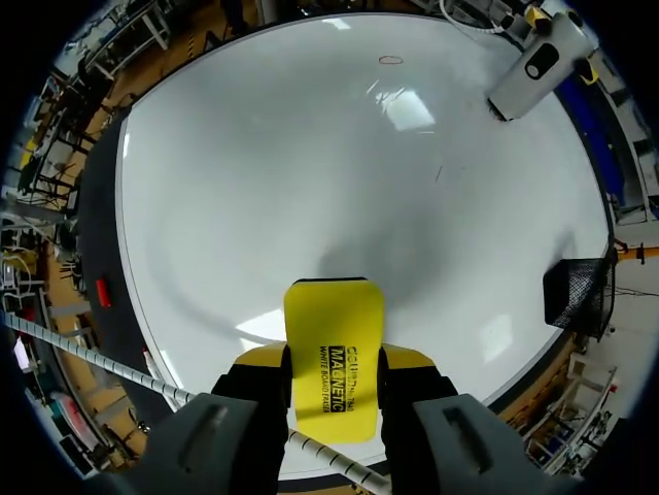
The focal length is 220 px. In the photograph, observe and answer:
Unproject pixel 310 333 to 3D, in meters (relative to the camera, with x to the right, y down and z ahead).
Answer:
(-0.011, 0.038, 0.095)

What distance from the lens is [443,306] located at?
16.8cm

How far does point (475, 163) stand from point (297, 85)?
0.20 meters

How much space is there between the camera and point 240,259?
0.17 meters

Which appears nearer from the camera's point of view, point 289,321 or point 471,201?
point 289,321

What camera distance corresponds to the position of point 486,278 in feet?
0.56

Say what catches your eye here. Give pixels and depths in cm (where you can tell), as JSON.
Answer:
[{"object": "red ring", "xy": [389, 60]}, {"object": "yellow eraser", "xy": [335, 361], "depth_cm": 9.4}]

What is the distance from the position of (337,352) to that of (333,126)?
179 mm

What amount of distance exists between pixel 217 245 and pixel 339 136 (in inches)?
5.57

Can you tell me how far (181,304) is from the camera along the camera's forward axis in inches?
6.38

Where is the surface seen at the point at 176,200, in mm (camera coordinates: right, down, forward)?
(-155, -50, 167)

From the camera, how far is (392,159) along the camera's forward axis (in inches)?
6.79

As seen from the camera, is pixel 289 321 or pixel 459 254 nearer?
pixel 289 321

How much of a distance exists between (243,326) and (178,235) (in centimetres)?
10.4

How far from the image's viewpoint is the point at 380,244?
0.17m

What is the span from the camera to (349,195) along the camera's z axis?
170 mm

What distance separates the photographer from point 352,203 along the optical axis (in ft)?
0.56
